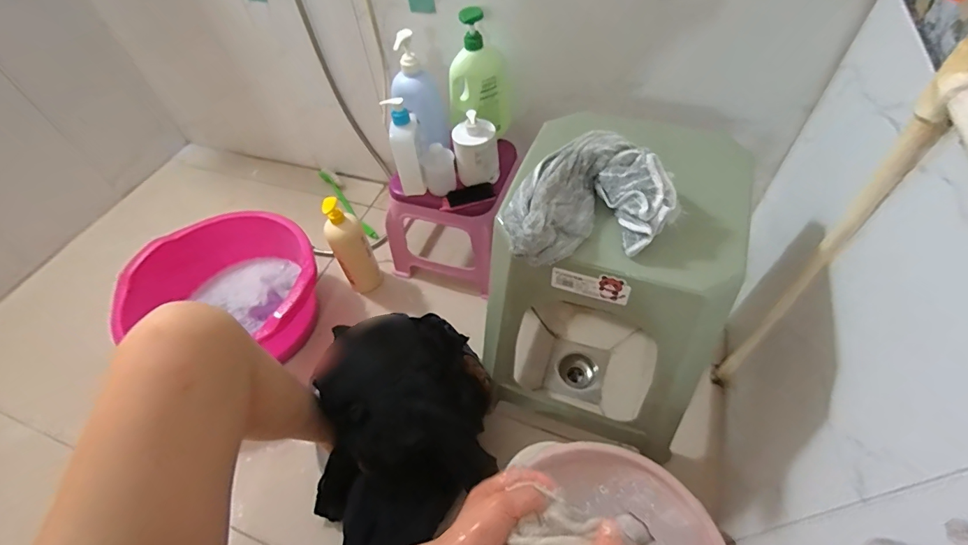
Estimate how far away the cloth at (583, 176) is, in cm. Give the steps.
Edge pixels: (499, 214), (679, 213)
True span ~ 20.9 cm
Span in pixels = sqrt((679 - 499)**2 + (214 - 213)**2) = 180 px
Focal length ~ 440 px
Depth = focal length * true span / span in pixels = 440 * 20.9 / 180 = 51.1 cm
